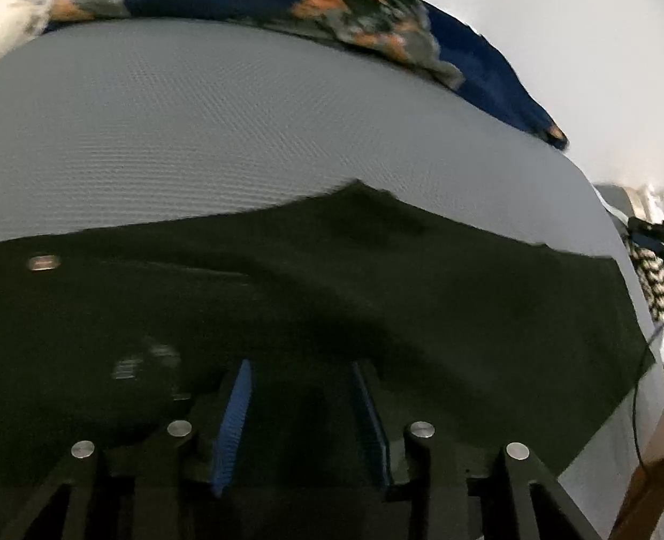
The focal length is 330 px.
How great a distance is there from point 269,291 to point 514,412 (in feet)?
0.597

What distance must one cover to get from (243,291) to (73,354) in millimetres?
80

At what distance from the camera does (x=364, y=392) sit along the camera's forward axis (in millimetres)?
95

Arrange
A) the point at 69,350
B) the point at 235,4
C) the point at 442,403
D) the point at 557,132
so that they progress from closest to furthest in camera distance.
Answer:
1. the point at 69,350
2. the point at 442,403
3. the point at 235,4
4. the point at 557,132

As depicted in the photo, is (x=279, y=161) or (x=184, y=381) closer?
(x=184, y=381)

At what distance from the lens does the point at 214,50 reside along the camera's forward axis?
0.305 m

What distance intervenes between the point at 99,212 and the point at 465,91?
554 millimetres

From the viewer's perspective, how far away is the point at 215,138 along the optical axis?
222 millimetres

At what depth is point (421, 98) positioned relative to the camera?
0.411 meters

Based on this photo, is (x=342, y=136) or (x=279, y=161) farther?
(x=342, y=136)

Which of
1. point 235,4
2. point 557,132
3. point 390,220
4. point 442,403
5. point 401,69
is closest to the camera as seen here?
point 442,403

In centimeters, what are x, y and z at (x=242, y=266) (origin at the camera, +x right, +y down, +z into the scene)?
(-4.2, -0.2, 15.1)

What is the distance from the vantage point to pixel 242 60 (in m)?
0.307

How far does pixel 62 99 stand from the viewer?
0.194m

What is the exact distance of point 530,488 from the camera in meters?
0.052

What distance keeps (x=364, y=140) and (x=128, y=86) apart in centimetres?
22.8

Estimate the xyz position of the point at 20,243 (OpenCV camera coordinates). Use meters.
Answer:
(-0.152, -0.015, 0.108)

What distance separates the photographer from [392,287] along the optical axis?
7.67 inches

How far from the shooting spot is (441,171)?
0.308 m

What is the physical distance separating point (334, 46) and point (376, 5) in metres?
0.097

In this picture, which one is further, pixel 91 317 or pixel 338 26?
pixel 338 26

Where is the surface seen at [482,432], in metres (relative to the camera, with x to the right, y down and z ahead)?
(0.093, 0.096, 0.167)

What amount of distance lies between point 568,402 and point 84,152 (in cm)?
42.8
